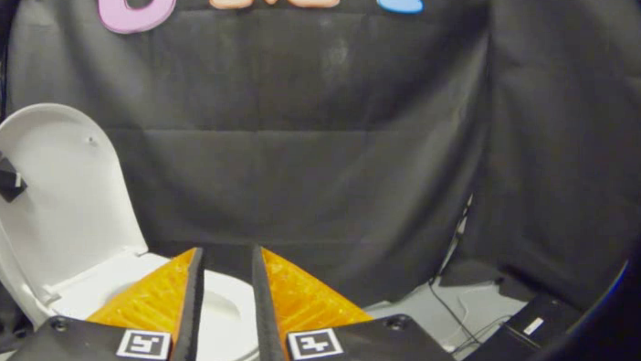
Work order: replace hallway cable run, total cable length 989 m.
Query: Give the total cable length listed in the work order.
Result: The total cable length listed is 989 m.
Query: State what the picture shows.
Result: The picture shows a gripper with orange-sided fingers in front of a white toilet with its lid up and a black cloth backdrop.
Query: dist pixel (120, 236) to pixel (278, 76)?
Result: 608 mm
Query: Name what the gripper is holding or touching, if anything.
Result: Nothing that can be seen
Query: So how far away from us is pixel (332, 8) in this picture?
Result: 670 mm
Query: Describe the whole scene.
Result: A white toilet with its lid raised stands on the left, in front of a black cloth backdrop with colourful shapes along the top. Two gripper fingers with orange sides and black-and-white square markers reach in from the bottom. On the right, some cables lie on a pale surface near dark objects.
Query: camera to the black cloth wall at (284, 143) distance pls
Result: 792 mm
